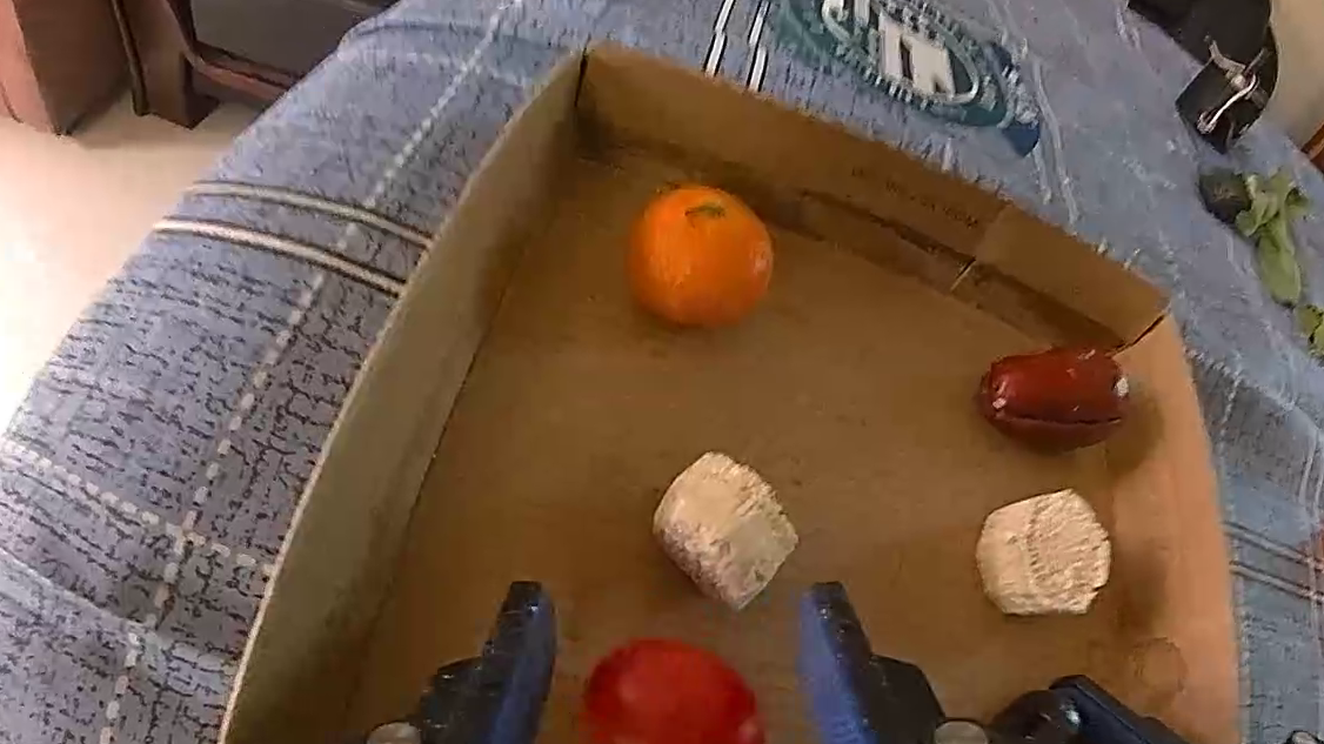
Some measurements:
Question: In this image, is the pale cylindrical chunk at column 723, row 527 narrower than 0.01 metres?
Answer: no

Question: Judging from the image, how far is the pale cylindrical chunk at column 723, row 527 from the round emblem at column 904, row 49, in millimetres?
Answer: 271 millimetres

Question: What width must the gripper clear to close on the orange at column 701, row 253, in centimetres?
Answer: 3.4 centimetres

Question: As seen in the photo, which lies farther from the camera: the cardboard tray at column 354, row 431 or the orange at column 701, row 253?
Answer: the orange

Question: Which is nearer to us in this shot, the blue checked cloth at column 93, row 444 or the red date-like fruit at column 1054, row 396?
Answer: the blue checked cloth

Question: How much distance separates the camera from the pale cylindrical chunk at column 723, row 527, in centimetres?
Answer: 12.7 centimetres

